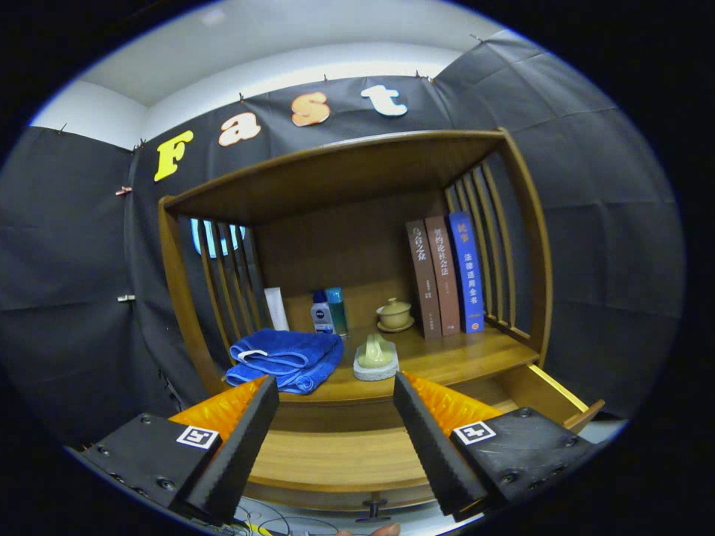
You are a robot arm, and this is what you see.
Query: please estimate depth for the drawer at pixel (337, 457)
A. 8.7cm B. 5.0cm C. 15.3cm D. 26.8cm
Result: D. 26.8cm
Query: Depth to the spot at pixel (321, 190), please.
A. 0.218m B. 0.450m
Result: B. 0.450m
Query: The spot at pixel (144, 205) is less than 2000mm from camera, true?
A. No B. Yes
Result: B. Yes
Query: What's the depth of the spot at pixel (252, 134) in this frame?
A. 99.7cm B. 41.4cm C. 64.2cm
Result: A. 99.7cm
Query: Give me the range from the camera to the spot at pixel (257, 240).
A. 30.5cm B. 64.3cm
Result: B. 64.3cm
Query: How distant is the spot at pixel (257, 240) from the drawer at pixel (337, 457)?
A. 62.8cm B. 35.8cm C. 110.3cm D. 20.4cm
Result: A. 62.8cm
